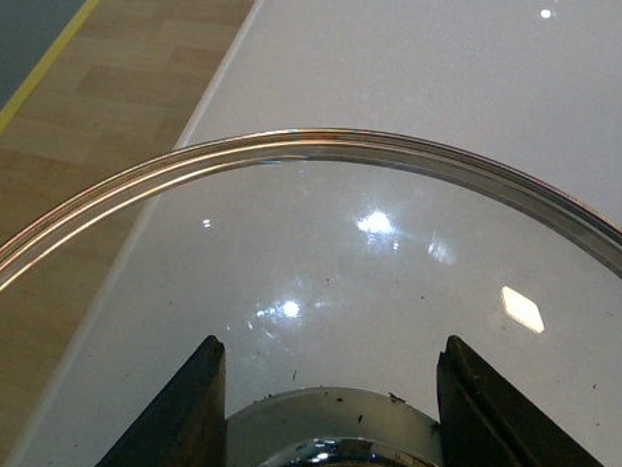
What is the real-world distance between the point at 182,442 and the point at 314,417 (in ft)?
0.085

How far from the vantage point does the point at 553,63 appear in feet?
1.374

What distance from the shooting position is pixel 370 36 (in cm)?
45.6

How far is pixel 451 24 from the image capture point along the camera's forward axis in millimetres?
456

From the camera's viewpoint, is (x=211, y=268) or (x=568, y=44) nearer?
(x=211, y=268)

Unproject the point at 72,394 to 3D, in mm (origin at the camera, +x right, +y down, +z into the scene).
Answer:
(-136, 92, 292)

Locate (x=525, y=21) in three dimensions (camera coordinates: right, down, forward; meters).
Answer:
(0.177, -0.175, 0.449)

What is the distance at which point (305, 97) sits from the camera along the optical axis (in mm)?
420

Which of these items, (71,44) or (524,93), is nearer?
(524,93)

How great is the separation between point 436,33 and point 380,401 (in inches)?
16.43

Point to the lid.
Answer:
[390,249]

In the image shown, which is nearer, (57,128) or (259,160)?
(259,160)

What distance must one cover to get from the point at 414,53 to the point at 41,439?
382 millimetres

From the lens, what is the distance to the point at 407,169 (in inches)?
7.04

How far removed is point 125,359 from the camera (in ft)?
0.984

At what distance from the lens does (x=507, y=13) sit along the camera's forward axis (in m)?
0.458

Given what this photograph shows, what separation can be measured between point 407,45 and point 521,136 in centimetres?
12.8

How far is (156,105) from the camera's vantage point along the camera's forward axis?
1.479 metres
